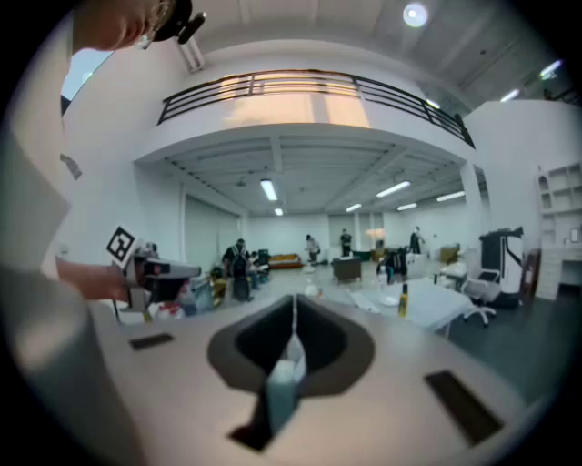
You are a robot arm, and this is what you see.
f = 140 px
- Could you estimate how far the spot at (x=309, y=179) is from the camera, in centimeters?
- 326.1 centimeters, roughly.
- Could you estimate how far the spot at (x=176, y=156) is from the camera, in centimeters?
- It's 166.2 centimeters away.
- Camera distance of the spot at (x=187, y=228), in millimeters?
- Somewhere near 2648 millimeters.
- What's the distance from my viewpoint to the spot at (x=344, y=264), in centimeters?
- It's about 378.5 centimeters away.
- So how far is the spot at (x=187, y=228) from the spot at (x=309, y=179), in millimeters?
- It's about 3122 millimeters.
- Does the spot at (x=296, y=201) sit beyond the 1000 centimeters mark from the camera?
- no
